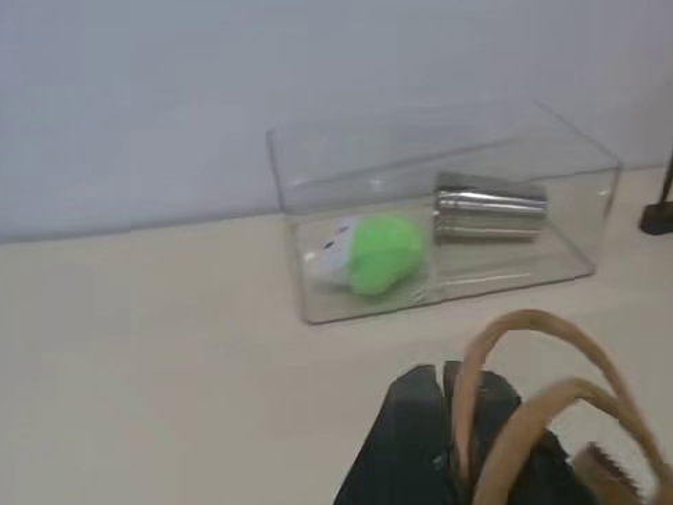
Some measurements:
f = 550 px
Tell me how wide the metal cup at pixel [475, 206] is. Roughly 2.0 in
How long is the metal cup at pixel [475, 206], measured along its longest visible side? Roughly 3.7 in
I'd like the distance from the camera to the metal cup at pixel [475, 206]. Roughly 18.0 in
